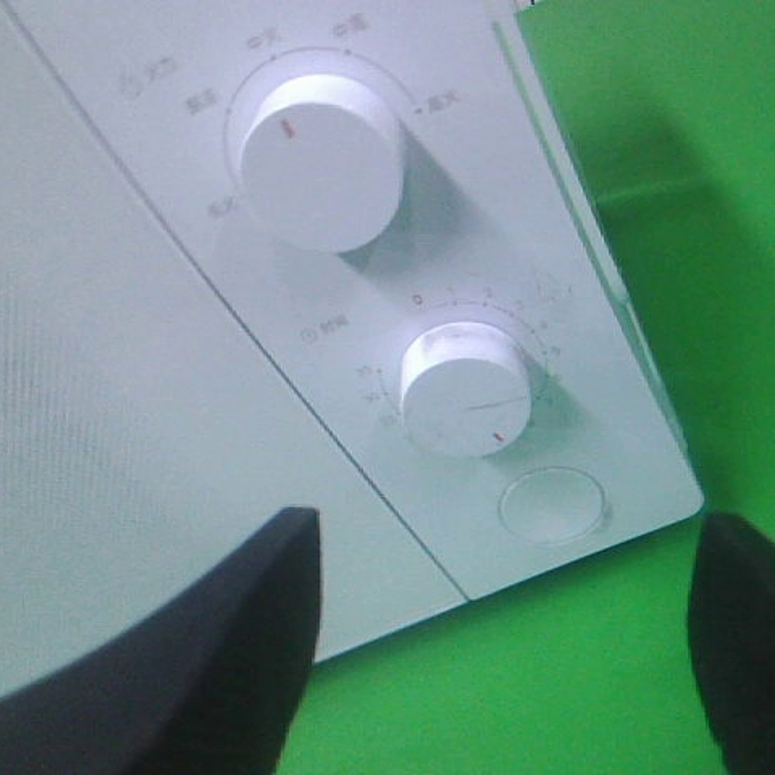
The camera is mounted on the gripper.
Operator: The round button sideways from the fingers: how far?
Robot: Right: 17mm.
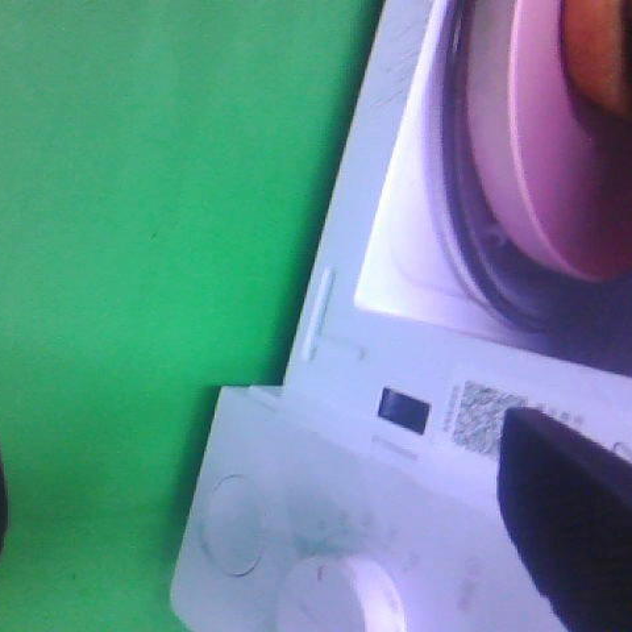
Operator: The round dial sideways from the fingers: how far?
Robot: Right: 28mm.
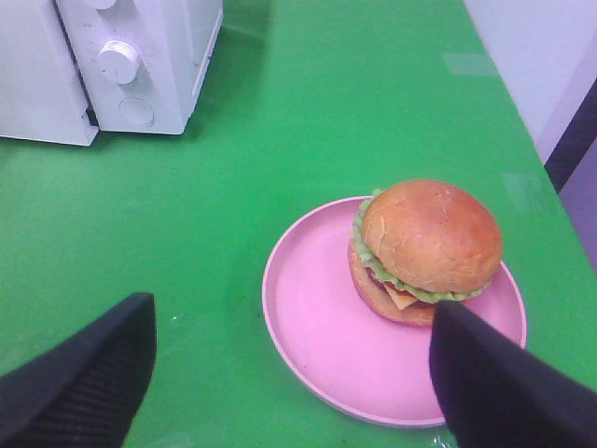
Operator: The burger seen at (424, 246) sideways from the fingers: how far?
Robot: Right: 92mm.
